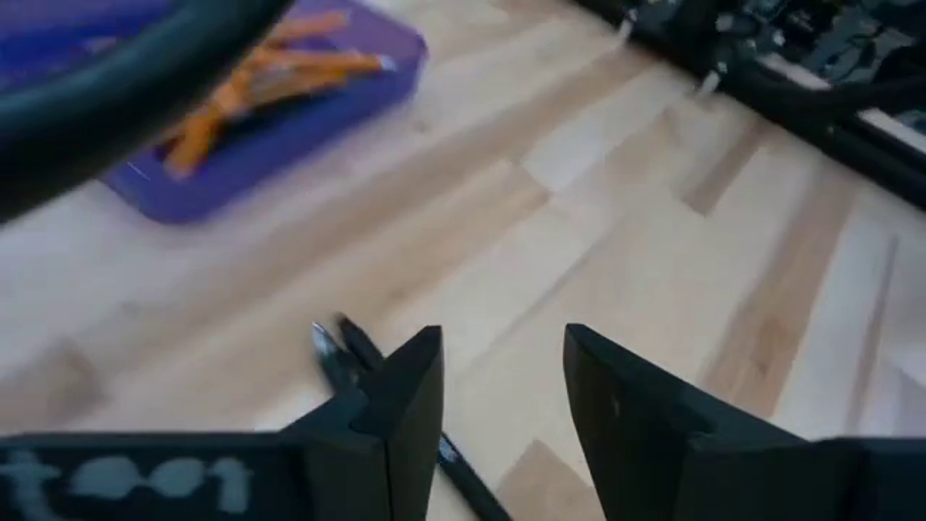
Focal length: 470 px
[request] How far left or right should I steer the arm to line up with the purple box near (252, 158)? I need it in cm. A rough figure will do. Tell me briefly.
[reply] Should be 13cm to the left.
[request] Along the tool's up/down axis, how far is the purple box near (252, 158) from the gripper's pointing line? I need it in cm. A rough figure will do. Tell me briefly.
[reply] 2cm up in the tool frame.
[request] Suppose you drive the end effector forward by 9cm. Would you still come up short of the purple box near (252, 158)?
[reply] Yep
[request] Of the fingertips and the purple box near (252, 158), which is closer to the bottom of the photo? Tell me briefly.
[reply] The fingertips are nearer the bottom of the photo than the purple box near (252, 158).
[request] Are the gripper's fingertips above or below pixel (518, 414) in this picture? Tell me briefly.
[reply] In the picture, the gripper's fingertips are above pixel (518, 414).
